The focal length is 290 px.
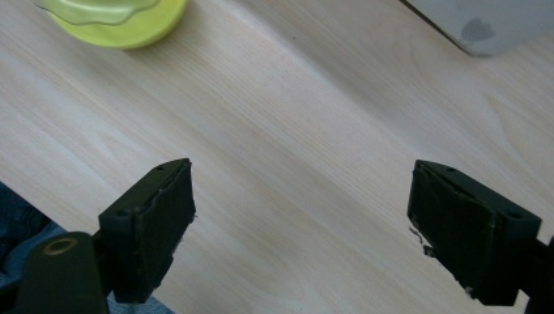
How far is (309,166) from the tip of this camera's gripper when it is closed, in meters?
0.089

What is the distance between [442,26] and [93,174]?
264 mm

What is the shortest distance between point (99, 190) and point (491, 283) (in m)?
0.213

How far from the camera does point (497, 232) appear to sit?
6.4 centimetres

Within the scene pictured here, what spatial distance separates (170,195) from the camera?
8.1 cm

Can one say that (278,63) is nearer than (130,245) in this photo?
No

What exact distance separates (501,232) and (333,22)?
182 millimetres

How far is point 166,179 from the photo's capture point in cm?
8.2

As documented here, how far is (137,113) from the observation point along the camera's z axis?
19.6 cm

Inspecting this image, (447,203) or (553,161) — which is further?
(553,161)

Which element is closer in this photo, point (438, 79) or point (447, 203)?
point (447, 203)

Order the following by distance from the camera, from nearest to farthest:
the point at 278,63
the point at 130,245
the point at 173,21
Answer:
the point at 130,245 → the point at 173,21 → the point at 278,63

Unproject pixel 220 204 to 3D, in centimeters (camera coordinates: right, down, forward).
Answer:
(-3.9, 3.3, 19.6)

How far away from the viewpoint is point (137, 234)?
0.064m

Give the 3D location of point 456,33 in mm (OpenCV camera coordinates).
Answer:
(125, -86, 195)

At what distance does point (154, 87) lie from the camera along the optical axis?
0.648 feet

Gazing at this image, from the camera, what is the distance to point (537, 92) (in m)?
0.210

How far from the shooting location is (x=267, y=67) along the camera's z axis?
7.94 inches

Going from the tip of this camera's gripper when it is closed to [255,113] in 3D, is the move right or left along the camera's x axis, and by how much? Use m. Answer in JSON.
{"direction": "left", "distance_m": 0.024}

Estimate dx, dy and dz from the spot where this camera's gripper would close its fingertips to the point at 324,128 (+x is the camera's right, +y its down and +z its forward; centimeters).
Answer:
(2.5, -2.6, 8.9)

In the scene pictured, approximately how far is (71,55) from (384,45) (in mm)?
223

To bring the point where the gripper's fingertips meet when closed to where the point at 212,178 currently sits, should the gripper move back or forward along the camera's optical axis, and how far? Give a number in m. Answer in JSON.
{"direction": "forward", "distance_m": 0.084}

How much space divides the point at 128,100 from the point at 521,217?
21.3cm

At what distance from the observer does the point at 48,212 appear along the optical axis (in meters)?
0.191

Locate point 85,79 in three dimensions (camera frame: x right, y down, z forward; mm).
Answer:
(-133, -54, 196)

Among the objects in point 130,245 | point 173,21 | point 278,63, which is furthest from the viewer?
point 278,63

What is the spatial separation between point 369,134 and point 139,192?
0.166 meters
